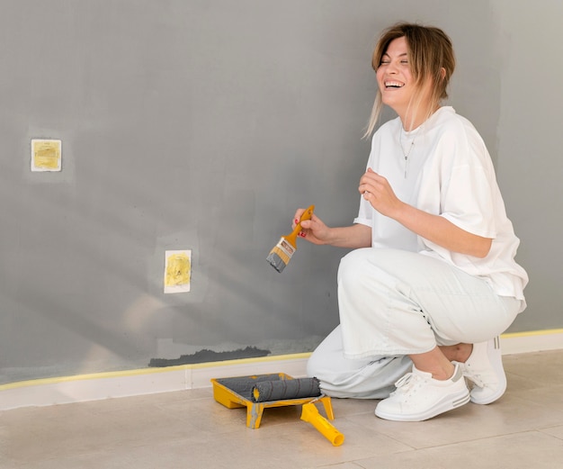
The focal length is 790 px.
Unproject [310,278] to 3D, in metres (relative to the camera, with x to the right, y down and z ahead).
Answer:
(0.09, 0.13, 2.35)

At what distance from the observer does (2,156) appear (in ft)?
6.16

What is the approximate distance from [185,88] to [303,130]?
38 centimetres

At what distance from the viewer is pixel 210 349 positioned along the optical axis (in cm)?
220

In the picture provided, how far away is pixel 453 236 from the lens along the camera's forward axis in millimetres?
1925

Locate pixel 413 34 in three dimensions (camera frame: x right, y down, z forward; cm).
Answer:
(35, -53, 210)

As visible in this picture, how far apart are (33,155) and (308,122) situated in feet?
2.60

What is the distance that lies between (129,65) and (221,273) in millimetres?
609

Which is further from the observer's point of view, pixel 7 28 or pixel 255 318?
pixel 255 318

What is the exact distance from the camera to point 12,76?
1.87 m

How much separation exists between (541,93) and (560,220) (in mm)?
452

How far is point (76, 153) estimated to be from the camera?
1.97 m

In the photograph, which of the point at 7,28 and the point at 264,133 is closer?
the point at 7,28

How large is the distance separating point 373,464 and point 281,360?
710 mm

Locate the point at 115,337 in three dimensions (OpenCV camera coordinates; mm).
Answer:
(-431, 266, 2059)

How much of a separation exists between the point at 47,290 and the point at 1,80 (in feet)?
1.68

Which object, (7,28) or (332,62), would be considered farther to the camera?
(332,62)

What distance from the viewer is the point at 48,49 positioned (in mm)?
1906

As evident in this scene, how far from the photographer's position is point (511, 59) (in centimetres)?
263

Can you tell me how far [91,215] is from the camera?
200 centimetres

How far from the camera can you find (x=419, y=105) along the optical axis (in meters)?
2.10
